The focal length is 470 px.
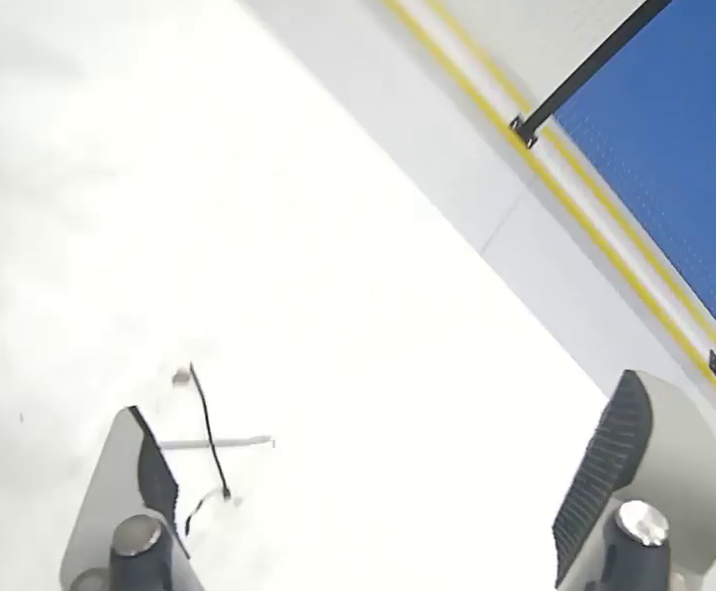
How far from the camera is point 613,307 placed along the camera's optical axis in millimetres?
1896

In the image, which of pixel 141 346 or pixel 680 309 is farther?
pixel 680 309

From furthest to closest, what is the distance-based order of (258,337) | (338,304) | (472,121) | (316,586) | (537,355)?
(472,121), (537,355), (338,304), (258,337), (316,586)

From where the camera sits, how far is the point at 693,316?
2.062m

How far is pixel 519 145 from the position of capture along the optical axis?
1947mm

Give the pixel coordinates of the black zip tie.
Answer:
(210, 434)

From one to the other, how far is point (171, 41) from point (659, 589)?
56.6cm

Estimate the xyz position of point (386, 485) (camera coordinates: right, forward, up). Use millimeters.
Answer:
(21, 384, -164)

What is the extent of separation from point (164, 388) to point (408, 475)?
21.0 centimetres

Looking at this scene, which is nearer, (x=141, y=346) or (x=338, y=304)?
(x=141, y=346)

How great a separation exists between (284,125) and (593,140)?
1676 mm

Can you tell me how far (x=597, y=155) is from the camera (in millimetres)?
1847

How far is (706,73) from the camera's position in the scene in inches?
59.38

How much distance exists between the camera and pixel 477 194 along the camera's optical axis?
1723 millimetres

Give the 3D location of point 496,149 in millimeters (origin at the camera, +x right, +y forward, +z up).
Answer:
(536, 1912, 558)

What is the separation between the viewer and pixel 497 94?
1871mm

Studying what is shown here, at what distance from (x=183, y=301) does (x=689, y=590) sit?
0.365 m

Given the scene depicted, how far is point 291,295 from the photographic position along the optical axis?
1.403 feet
